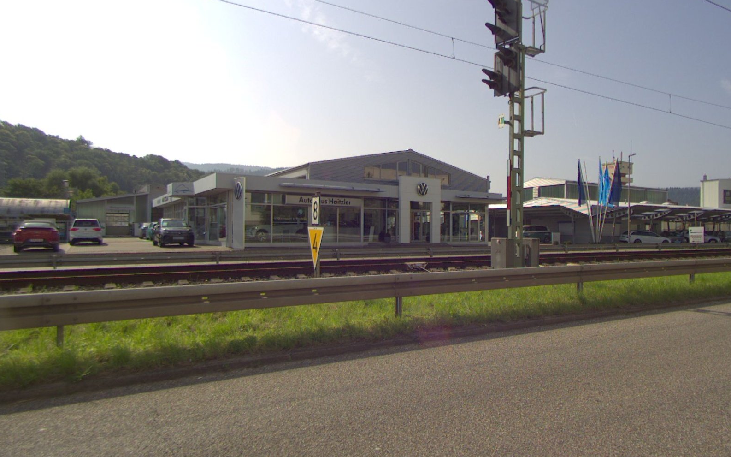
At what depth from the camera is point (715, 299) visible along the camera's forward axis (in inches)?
360

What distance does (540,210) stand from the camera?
50.0m

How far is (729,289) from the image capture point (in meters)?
9.92

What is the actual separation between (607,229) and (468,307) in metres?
47.4

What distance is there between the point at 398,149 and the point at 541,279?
2580 cm

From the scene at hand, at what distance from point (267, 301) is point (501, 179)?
22.7ft

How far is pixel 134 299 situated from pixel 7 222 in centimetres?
3570

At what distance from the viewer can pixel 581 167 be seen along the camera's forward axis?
4435 centimetres

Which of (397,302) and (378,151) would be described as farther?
(378,151)

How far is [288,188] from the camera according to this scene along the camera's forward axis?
27.7 metres

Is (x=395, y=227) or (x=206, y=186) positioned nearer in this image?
(x=206, y=186)

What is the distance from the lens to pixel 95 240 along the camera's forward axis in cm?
2895

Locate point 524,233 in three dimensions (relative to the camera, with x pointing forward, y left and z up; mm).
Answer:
(11000, -3873, -120)

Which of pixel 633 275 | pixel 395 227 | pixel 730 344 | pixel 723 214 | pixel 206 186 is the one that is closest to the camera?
pixel 730 344

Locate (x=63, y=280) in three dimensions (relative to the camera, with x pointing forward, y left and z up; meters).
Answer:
(8.22, 5.43, -0.89)

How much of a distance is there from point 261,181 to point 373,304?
20.5 metres

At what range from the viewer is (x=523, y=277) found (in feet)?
24.7

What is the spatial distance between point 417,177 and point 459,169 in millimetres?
5685

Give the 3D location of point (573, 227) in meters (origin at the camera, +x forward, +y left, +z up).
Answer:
(47.58, -21.91, 0.15)

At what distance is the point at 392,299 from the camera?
6.53 meters

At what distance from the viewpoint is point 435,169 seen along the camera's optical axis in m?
36.0

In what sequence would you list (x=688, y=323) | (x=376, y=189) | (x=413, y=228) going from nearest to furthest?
(x=688, y=323) < (x=376, y=189) < (x=413, y=228)

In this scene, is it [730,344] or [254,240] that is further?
[254,240]
